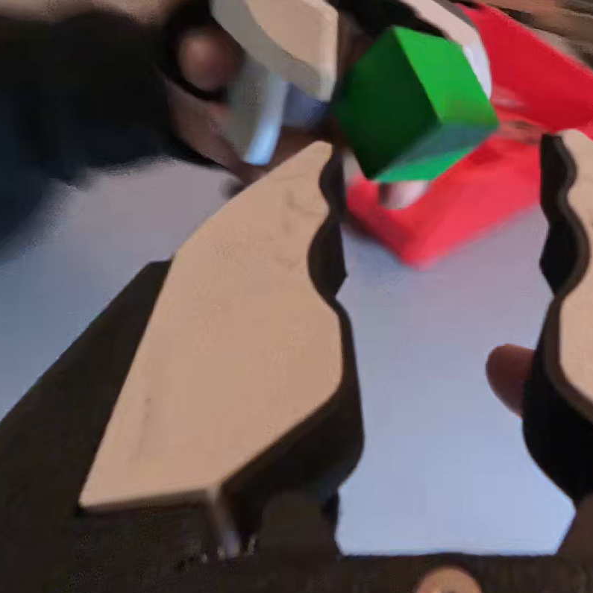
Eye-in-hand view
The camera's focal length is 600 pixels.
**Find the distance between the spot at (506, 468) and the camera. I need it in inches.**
14.4 inches

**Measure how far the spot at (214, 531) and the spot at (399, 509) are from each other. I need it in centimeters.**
29.4 centimeters

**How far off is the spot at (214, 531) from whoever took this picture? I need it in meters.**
0.072 meters

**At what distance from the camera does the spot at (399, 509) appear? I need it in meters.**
0.345 meters

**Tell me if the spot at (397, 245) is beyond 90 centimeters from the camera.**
No

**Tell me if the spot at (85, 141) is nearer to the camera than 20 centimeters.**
No

